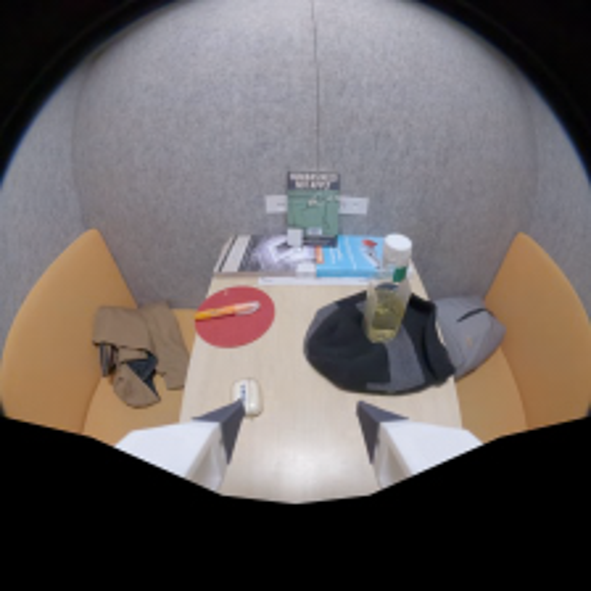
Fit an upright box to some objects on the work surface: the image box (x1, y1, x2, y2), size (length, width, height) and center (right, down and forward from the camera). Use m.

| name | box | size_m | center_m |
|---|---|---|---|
| white computer mouse | [232, 377, 264, 417] | [0.054, 0.042, 0.025] | [-0.069, 0.156, 0.321] |

